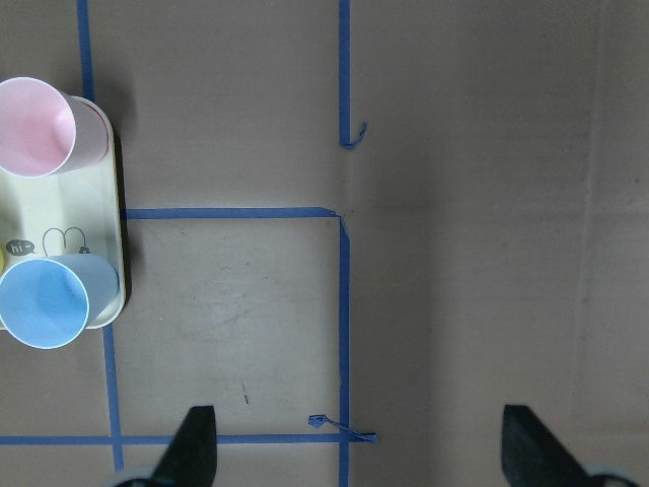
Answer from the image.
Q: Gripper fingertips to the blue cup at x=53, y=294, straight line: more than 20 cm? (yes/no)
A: Yes.
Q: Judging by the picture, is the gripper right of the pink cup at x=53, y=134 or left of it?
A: Right.
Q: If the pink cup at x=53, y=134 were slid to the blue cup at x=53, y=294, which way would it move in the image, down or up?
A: Down.
